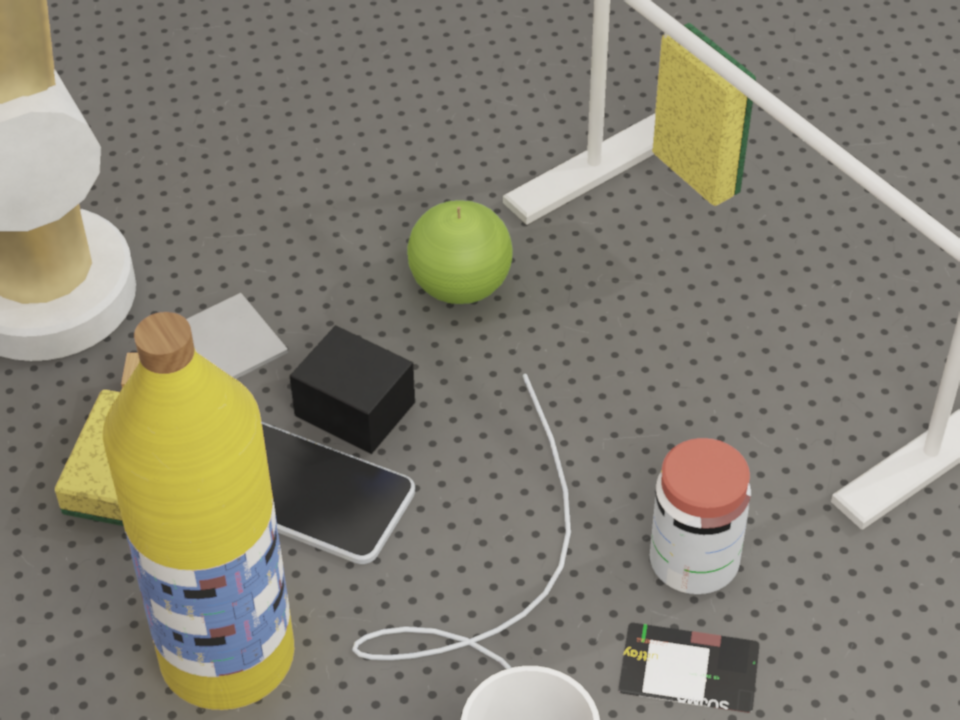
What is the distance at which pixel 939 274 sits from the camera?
1.47 meters

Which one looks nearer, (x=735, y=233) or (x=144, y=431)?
(x=144, y=431)

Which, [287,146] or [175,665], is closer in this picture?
[175,665]

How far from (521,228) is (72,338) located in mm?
355

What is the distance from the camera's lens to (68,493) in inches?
51.33

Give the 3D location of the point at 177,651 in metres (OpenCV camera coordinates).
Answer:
(-0.186, 0.179, 1.181)

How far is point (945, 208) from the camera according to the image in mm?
1513

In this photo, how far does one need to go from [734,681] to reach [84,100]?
0.75 metres

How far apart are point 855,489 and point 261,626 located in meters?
0.42

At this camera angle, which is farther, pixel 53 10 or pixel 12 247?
pixel 53 10

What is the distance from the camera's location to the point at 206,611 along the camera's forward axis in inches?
44.87

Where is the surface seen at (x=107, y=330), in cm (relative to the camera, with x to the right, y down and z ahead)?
(-27.6, -2.2, 142.5)

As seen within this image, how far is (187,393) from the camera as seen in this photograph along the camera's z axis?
3.384 feet

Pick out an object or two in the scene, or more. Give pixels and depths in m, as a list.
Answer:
- bottle (200, 520): 1.073 m
- box (353, 389): 1.337 m

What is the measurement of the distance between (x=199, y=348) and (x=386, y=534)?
22.3 centimetres

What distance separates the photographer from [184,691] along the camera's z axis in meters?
1.22

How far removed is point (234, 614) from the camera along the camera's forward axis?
3.772 feet

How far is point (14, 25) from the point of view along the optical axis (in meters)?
1.23
